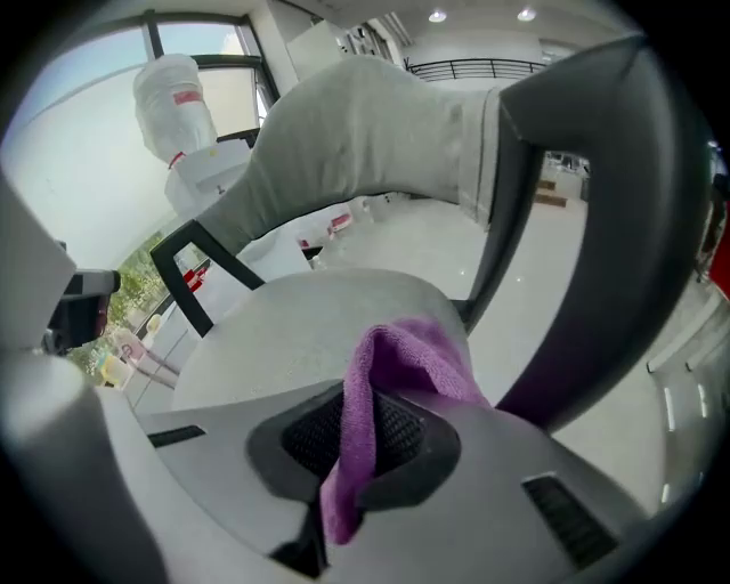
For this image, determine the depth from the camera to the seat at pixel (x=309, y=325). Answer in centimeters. 22.4 centimeters.
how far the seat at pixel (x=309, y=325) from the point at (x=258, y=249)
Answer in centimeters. 54.2 centimeters.
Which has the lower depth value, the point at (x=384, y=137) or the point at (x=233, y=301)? The point at (x=384, y=137).
